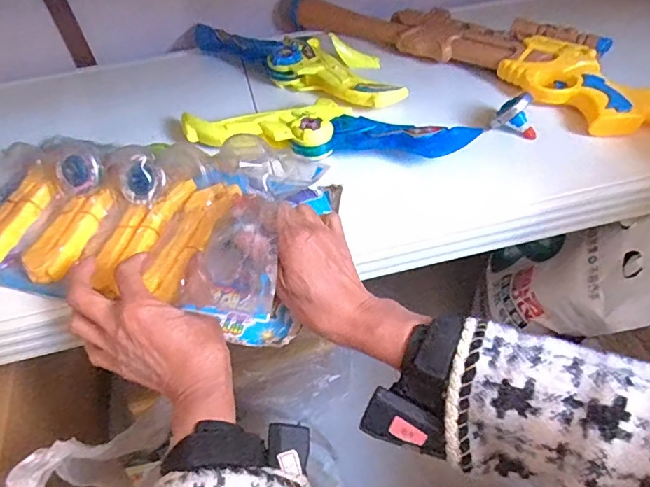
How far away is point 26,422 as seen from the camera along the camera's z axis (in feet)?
1.577

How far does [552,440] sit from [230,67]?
0.552 meters

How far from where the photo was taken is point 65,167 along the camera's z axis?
45.6 cm

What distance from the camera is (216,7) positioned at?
2.194 feet

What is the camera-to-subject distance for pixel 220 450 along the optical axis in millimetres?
305

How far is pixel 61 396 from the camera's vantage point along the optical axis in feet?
1.714

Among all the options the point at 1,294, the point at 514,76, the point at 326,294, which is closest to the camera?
the point at 326,294

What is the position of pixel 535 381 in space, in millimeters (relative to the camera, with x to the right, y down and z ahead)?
(127, 83, 293)

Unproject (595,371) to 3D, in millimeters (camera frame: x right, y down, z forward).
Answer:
(159, 75, 287)

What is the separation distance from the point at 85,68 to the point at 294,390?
51.5cm

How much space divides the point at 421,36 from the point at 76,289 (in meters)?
0.483

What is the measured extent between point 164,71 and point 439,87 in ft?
1.164

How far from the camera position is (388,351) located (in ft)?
1.105

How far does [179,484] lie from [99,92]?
1.708 ft

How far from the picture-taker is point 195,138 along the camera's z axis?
1.693 feet

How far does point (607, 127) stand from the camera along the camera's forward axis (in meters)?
0.501

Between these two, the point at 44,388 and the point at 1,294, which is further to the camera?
the point at 44,388

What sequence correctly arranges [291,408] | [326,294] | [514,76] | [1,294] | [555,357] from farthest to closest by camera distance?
[291,408], [514,76], [1,294], [326,294], [555,357]

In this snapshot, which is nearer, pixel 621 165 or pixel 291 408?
pixel 621 165

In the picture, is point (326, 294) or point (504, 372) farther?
point (326, 294)

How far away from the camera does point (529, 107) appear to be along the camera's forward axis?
21.47 inches

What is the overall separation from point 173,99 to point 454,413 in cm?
48.6

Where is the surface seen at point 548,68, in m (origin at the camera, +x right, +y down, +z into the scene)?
(0.247, -0.195, 0.539)
